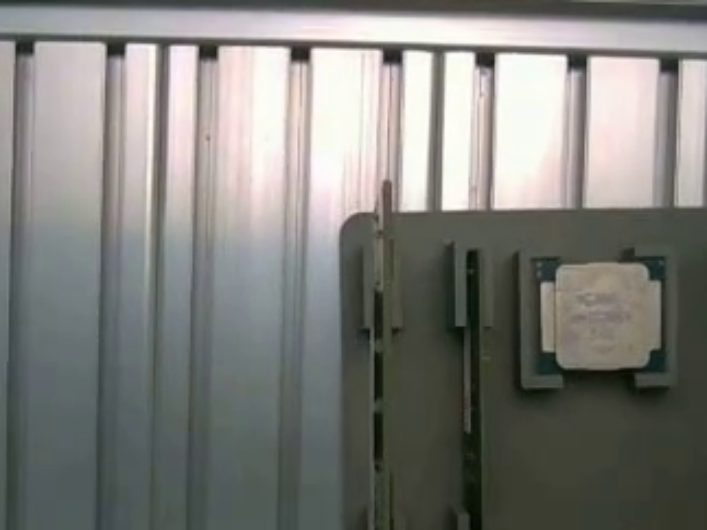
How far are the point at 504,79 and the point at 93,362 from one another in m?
0.214

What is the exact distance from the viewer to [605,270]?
354 mm

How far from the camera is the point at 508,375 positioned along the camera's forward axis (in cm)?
36.2

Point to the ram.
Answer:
(381, 410)

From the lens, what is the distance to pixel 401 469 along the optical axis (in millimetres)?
358

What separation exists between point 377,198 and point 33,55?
0.162m

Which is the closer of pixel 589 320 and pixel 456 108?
pixel 589 320

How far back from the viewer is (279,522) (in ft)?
1.184

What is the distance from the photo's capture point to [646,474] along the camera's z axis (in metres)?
0.359

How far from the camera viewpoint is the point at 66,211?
374 millimetres

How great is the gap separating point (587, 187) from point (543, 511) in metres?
0.139

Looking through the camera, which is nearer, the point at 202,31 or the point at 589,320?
the point at 589,320

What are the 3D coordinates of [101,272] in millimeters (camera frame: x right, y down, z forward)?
(-109, 4, 373)

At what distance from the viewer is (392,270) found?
0.359 metres

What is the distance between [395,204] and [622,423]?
0.134 m

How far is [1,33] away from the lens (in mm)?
382

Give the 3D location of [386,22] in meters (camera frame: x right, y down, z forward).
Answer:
(0.014, -0.103, 0.385)
